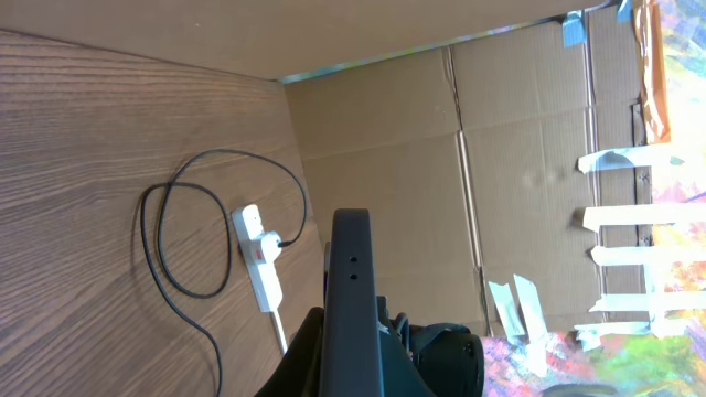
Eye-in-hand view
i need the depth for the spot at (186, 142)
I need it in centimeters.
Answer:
I'd say 56 centimeters.
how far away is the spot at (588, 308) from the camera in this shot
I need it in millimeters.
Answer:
I'd say 952 millimeters.
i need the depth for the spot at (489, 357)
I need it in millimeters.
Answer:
Maybe 1046 millimeters.
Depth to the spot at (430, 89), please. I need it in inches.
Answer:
Roughly 36 inches.
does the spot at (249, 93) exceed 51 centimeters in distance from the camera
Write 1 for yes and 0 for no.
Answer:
1
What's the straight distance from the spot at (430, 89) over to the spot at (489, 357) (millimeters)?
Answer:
Estimated: 782 millimeters.
